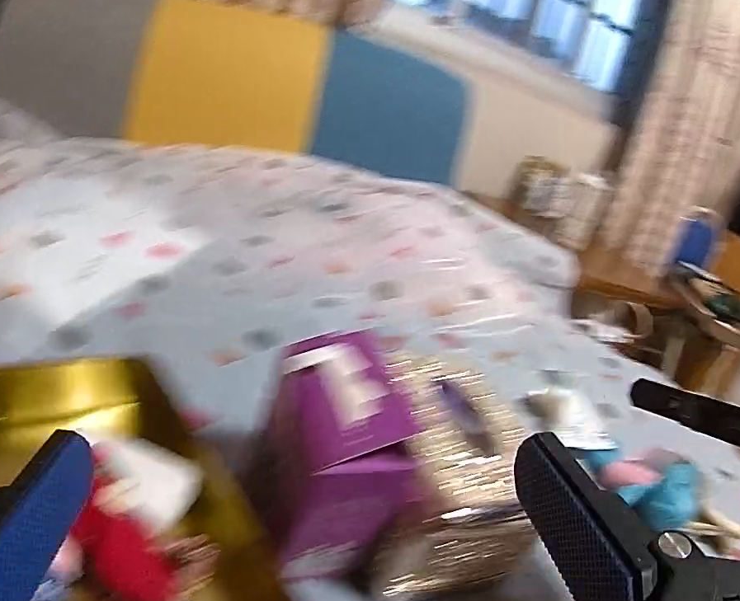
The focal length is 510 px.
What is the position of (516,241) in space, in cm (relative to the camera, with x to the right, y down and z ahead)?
(30.9, -12.1, 102.4)

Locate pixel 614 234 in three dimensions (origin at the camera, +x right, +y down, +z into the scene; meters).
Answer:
(0.857, -0.219, 1.605)

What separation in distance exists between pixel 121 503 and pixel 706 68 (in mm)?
1863

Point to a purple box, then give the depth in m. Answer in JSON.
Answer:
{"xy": [349, 434], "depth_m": 0.252}

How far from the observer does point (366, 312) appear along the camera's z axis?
2.155 feet

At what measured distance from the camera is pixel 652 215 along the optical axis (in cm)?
151.4

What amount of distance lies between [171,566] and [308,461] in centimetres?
10.1

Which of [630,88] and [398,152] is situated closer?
[398,152]

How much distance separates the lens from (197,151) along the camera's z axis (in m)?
0.95

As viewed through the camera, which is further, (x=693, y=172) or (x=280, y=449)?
(x=693, y=172)

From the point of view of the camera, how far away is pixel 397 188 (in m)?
0.99

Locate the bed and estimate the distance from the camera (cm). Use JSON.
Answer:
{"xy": [60, 245], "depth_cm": 50.0}

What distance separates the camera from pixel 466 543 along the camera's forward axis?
28.2 centimetres

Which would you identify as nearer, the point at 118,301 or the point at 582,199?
the point at 118,301

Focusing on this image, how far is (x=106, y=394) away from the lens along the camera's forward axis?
1.134 feet

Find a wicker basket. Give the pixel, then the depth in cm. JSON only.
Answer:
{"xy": [464, 500], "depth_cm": 27.5}

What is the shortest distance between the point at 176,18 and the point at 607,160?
149.0 cm

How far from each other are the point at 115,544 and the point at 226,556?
9.4 cm

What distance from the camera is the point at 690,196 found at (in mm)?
1557

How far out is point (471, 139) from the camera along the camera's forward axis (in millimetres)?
1489
